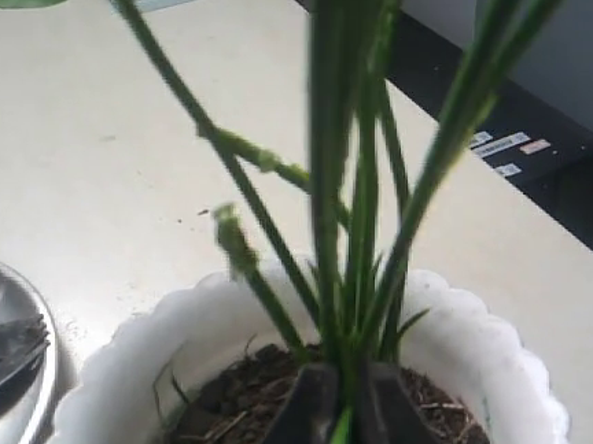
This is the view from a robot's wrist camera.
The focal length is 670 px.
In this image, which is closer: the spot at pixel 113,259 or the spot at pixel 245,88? The spot at pixel 113,259
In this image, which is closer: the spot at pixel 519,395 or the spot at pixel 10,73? The spot at pixel 519,395
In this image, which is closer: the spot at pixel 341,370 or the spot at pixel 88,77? The spot at pixel 341,370
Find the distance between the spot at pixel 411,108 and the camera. 39.9 centimetres
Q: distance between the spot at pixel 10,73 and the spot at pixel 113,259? 23.7 centimetres
